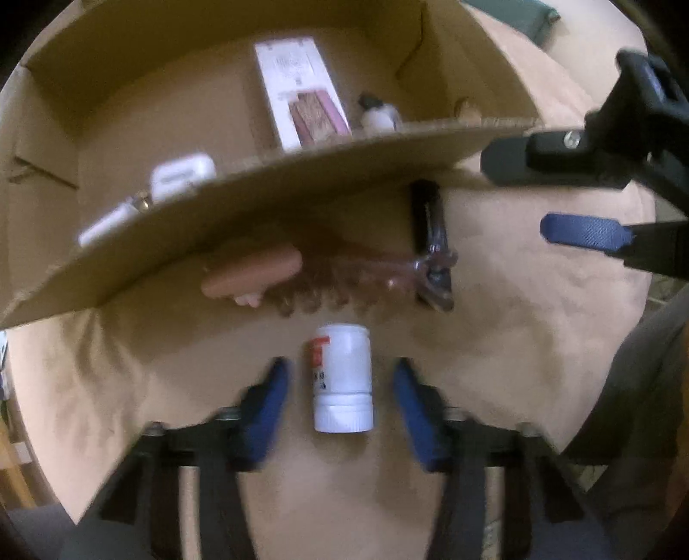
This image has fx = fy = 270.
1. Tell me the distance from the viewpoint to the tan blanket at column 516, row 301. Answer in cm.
14.4 cm
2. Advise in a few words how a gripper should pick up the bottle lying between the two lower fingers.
Grip its sides gently.
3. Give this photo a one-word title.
Grasping
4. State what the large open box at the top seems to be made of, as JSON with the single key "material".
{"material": "cardboard"}
